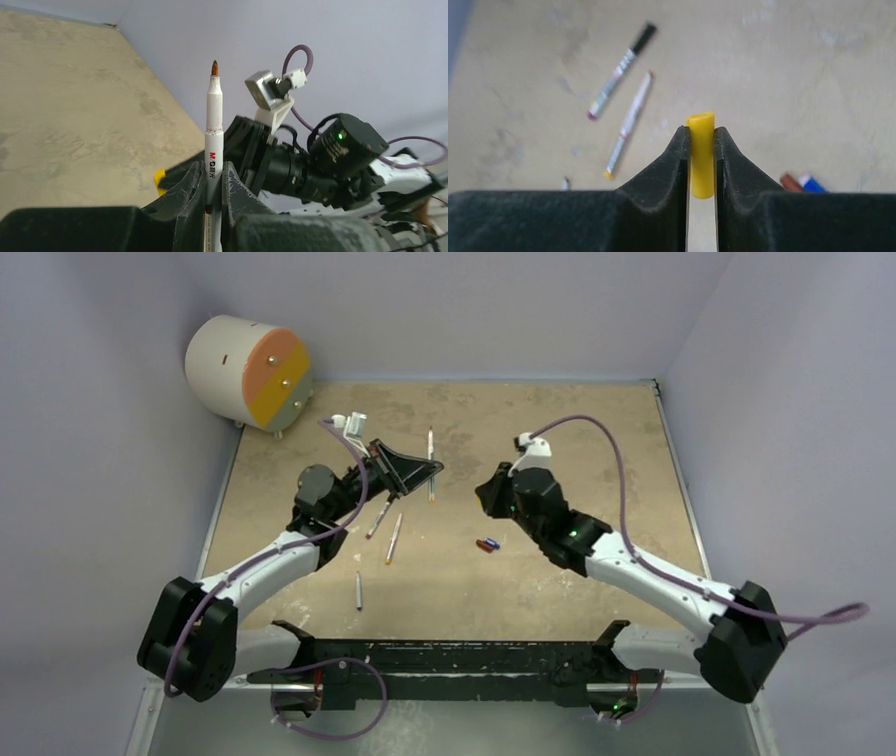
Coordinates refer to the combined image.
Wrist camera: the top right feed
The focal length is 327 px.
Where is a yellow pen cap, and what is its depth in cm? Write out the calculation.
Pixel: (701, 141)
Edges: (700, 113), (701, 199)
Apparent size = sqrt((701 - 700)^2 + (199 - 113)^2) = 86 px
Physical size: about 3.7 cm
Depth = focal length * physical size / apparent size = 327 * 3.7 / 86 = 14.1 cm
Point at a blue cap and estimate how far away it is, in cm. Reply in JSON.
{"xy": [811, 182], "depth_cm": 28.3}
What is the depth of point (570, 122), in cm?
42.8
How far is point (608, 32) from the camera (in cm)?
42.8
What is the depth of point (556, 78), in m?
0.456
